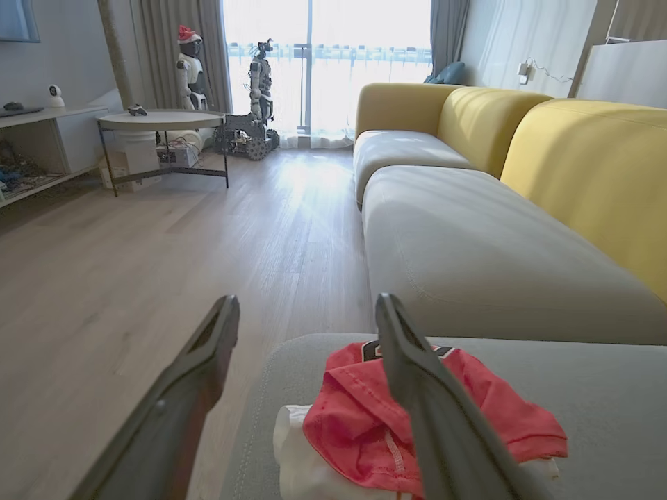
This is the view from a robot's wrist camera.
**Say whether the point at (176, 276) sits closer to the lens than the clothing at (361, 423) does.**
No.

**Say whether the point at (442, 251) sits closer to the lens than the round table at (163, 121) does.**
Yes.

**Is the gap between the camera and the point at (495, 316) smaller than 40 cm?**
No.

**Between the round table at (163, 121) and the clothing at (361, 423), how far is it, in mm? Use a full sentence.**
The estimated distance from the round table at (163, 121) to the clothing at (361, 423) is 2255 mm.

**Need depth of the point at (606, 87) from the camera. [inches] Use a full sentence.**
The z-distance from the camera to the point at (606, 87) is 57.0 in.

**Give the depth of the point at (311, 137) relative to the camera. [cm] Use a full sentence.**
In camera coordinates, the point at (311, 137) has a depth of 364.9 cm.

